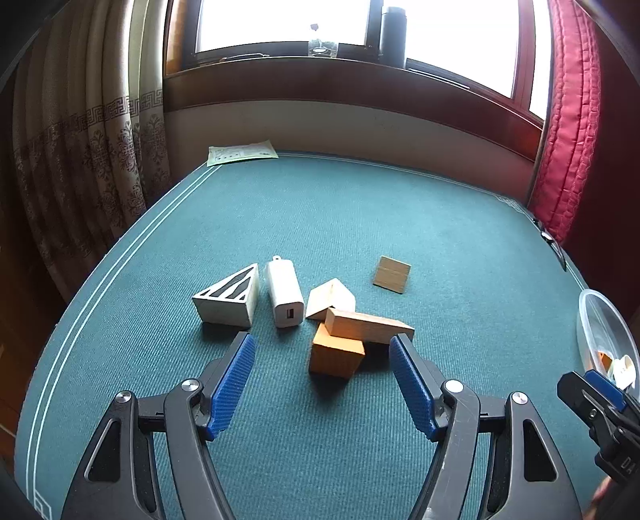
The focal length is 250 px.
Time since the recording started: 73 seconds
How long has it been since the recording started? 73 seconds
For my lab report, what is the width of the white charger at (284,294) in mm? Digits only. 22
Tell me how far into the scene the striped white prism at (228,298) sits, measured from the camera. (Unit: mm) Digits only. 158
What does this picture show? A gripper with blue pads reaches over a teal-covered table holding several small blocks and a white charger, with a window and curtains behind.
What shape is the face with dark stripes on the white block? triangle
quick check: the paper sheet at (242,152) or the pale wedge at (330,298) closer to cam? pale wedge
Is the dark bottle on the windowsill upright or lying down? upright
